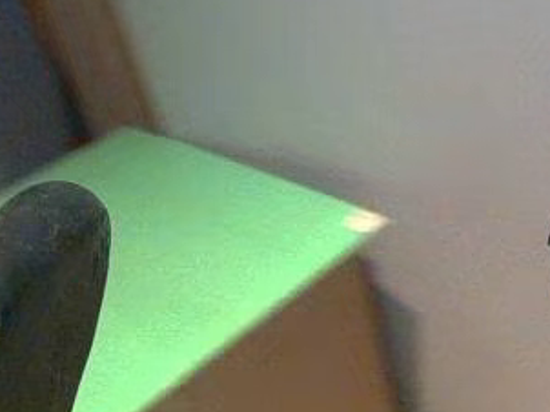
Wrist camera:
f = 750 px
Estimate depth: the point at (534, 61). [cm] 48 cm.
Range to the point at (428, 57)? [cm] 55 cm.
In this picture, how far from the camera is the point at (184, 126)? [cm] 86 cm.
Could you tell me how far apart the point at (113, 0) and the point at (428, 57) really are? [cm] 43 cm.
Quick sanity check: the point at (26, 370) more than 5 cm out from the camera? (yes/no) Yes.
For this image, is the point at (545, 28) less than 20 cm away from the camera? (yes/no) No.
